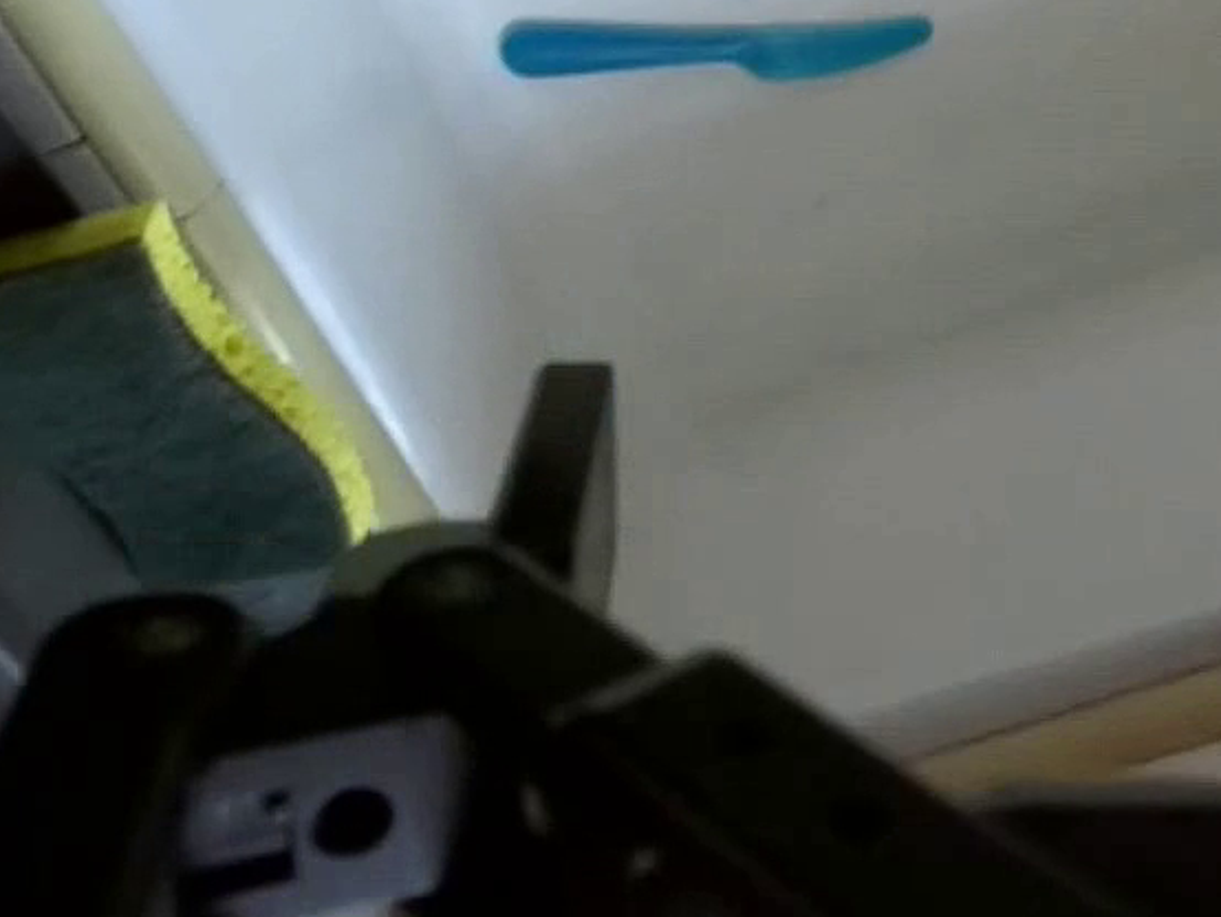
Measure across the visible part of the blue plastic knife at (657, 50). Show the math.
Actual size ≈ 17.1 cm
Endpoints: (499, 52), (920, 47)
Size in the image = √((920 - 499)² + (52 - 47)²) = 421 px
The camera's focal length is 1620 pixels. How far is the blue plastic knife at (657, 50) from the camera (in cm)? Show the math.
Distance = focal length · actual size / size in the image = 1620 · 17.1 / 421 = 65.8 cm
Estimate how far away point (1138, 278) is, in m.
0.73
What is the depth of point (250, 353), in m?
0.43
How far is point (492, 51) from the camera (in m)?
0.65
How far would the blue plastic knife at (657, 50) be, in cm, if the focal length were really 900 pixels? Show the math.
Distance = focal length · actual size / size in the image = 900 · 17.1 / 421 = 36.6 cm
